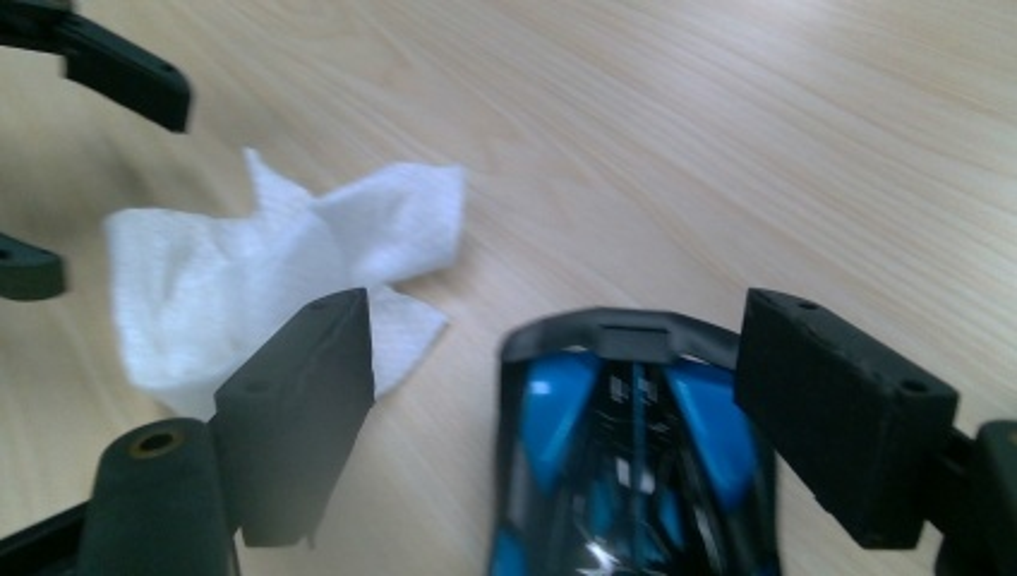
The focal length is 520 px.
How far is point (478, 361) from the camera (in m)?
0.17
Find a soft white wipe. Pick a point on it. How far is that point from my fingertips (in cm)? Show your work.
Where the fingertips would meet: at (548, 317), depth ~ 11.2 cm
Soft white wipe: at (217, 277), depth ~ 16.9 cm
Ahead = object depth - fingertip depth = 16.9 - 11.2 = 5.7 cm
Right of the fingertips ~ -10.3 cm
Down from the fingertips ~ -1.0 cm
Straight-line distance = sqrt(ahead**2 + right**2 + down**2) = sqrt(5.7**2 + (-10.3)**2 + (-1.0)**2) = 11.8 cm
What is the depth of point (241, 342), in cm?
15.0
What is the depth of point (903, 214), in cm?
18.6
